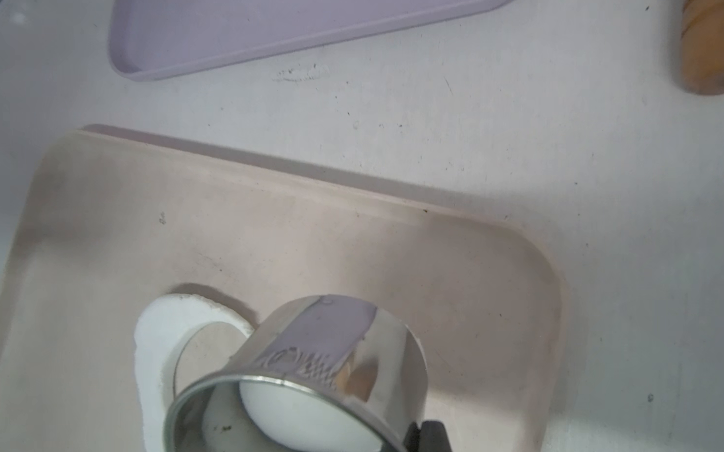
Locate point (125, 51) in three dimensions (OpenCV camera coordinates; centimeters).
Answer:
(-16.7, -11.5, 25.2)

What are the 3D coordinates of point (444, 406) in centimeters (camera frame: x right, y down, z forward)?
(3.8, 7.6, 14.2)

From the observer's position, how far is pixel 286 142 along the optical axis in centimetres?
19.5

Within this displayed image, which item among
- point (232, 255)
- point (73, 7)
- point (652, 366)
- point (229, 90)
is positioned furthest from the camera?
point (73, 7)

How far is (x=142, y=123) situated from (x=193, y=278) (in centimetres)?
11.3

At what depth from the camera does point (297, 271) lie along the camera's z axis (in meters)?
0.179

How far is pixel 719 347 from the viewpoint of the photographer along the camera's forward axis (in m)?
0.112

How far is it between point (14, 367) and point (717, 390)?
0.407 meters

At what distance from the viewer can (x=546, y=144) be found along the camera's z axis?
145mm

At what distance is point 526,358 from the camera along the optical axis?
0.438ft

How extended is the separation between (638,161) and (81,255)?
13.03 inches

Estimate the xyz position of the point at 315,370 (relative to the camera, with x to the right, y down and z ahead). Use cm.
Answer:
(-1.1, 3.4, 8.2)

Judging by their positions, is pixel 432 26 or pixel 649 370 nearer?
pixel 649 370

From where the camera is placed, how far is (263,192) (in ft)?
0.637

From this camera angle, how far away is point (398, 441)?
7.5cm

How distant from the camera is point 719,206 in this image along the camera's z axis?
0.390 feet

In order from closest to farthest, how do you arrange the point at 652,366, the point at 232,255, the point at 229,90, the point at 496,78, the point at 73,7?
the point at 652,366
the point at 496,78
the point at 232,255
the point at 229,90
the point at 73,7

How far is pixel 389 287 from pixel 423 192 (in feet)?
0.154

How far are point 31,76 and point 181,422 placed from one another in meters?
0.338

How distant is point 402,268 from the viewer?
0.159m

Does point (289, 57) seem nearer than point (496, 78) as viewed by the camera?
No

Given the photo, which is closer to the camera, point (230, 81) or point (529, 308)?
point (529, 308)

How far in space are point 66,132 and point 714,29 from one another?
0.382 metres
